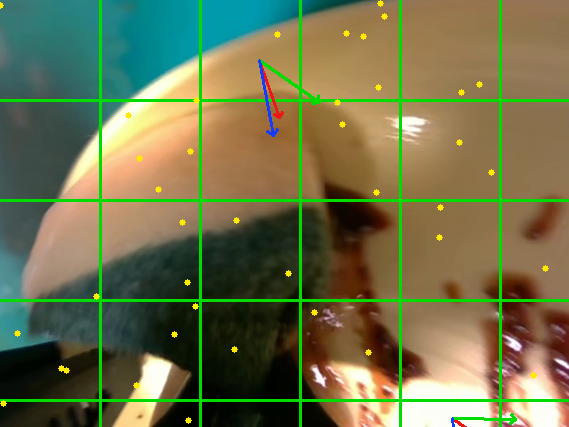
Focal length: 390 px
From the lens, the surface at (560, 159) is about 3 inches away.
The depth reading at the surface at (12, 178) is 5 inches.
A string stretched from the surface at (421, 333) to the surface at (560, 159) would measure 2 inches.
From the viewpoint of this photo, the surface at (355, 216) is 3 inches away.
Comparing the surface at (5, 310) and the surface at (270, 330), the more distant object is the surface at (5, 310).
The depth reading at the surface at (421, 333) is 4 inches.
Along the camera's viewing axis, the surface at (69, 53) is 4 inches out.
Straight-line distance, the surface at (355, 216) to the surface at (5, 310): 7 inches.
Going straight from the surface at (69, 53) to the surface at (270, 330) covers 3 inches.
